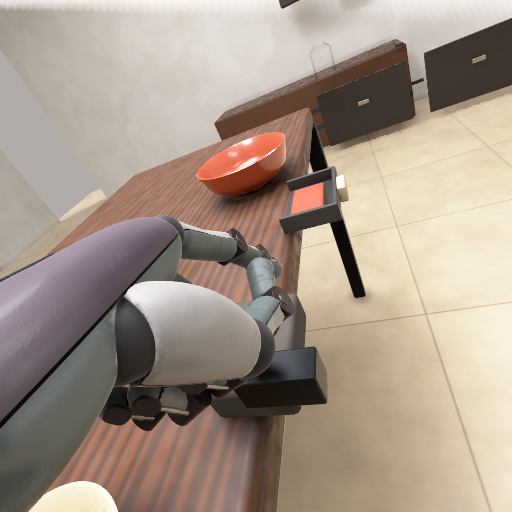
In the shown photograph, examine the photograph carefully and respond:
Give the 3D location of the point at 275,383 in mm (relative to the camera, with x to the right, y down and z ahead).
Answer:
(12, 76, 197)

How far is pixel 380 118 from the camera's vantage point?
2.54 m

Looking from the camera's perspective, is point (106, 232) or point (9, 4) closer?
point (106, 232)

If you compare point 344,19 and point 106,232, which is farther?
point 344,19

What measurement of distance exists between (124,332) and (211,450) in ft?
0.70

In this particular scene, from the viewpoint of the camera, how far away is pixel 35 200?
4643 millimetres

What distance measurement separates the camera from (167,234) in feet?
0.38

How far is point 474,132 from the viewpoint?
82.90 inches

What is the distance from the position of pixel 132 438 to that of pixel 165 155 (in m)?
3.78

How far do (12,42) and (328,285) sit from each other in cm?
394.6

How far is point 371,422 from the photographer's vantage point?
97.1 cm

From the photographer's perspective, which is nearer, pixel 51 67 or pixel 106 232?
pixel 106 232

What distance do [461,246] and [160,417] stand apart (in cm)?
154.0

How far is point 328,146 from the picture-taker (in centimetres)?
295.8

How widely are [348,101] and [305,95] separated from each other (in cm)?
41.1

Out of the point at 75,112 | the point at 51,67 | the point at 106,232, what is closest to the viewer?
the point at 106,232

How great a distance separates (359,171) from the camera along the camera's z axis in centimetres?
231.4

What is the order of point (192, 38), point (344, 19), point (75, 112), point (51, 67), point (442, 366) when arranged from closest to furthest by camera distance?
point (442, 366)
point (344, 19)
point (192, 38)
point (51, 67)
point (75, 112)

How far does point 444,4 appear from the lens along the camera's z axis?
2.56 metres

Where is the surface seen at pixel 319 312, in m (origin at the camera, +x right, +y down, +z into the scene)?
(0.271, 0.241, 1.401)

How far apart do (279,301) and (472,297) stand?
1272mm

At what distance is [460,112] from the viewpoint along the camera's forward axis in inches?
95.52

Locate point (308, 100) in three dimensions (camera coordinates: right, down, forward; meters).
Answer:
(0.442, -1.308, 2.765)
